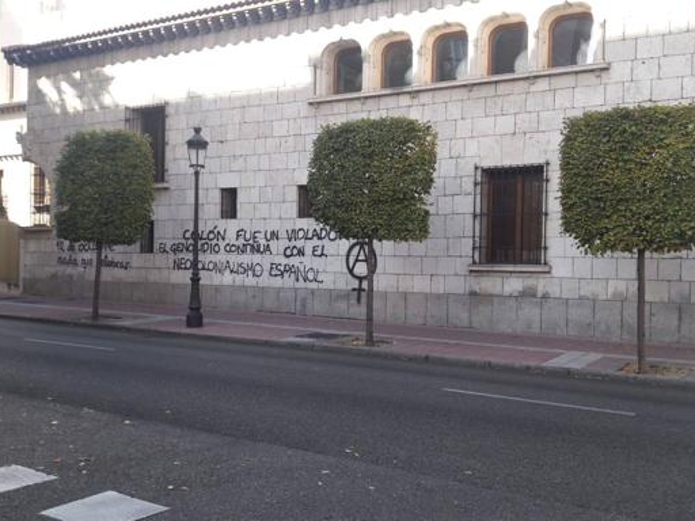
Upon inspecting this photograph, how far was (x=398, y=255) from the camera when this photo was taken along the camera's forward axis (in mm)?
18607

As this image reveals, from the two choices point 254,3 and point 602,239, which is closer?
point 602,239

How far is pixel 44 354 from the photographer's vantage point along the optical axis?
12.3 metres

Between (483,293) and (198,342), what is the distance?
6.31m

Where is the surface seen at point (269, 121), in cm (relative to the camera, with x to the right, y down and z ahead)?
(-208, -370, 2089)

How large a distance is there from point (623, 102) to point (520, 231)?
3414mm

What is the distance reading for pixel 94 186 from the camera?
18.6 metres

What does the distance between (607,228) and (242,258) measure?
452 inches

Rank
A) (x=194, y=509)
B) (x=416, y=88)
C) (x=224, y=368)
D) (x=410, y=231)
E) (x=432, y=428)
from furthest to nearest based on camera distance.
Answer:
(x=416, y=88)
(x=410, y=231)
(x=224, y=368)
(x=432, y=428)
(x=194, y=509)

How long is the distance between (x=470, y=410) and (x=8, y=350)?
7.90 m

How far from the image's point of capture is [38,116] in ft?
86.5

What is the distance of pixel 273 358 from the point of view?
12941 mm

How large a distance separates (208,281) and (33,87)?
10.4 m

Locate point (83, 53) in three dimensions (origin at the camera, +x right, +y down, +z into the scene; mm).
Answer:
(-8395, -6582, 24898)

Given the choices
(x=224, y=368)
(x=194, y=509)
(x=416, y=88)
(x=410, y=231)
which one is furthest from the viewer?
(x=416, y=88)

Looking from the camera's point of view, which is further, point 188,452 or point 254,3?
point 254,3

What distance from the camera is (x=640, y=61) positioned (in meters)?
15.8

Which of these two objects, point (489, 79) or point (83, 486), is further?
point (489, 79)

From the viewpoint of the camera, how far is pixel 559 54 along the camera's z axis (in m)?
17.1

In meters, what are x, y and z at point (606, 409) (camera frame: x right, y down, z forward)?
(2.96, 1.70, 9.04)

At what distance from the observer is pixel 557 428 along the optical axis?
778cm

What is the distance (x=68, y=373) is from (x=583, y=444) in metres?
6.71

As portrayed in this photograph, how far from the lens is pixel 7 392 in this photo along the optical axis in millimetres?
8874
